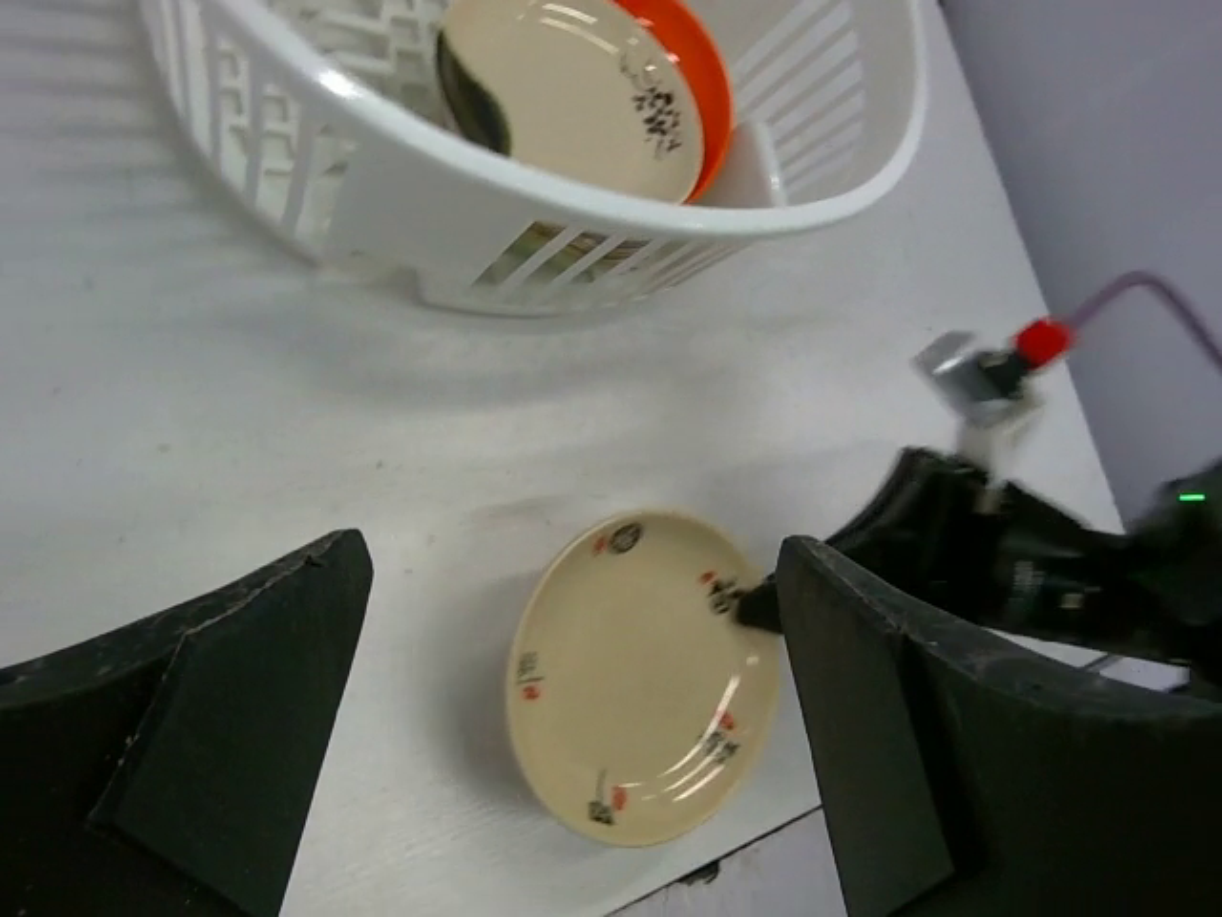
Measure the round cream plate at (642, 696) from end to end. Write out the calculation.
Real size ≈ 15.3 cm
Endpoints: (592, 835), (697, 520)
Size in the image = √((697 - 592)² + (835 - 520)²) = 332 px
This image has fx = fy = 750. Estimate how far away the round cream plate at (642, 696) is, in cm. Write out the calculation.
Depth = focal length · real size / size in the image = 750 · 15.3 / 332 = 34.6 cm
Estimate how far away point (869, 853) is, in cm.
9.9
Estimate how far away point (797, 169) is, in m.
0.461
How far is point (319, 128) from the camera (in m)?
0.269
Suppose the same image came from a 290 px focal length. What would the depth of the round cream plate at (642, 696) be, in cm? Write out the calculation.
Depth = focal length · real size / size in the image = 290 · 15.3 / 332 = 13.4 cm
